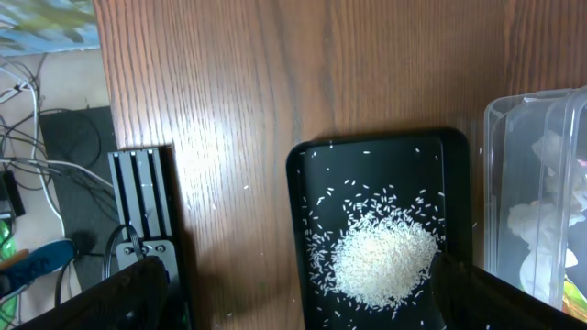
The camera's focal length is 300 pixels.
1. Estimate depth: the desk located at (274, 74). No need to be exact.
13 inches.
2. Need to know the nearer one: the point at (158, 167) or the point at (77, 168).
The point at (158, 167).
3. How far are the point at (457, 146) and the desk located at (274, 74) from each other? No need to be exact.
8 inches.
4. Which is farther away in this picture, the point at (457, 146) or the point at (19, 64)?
The point at (19, 64).
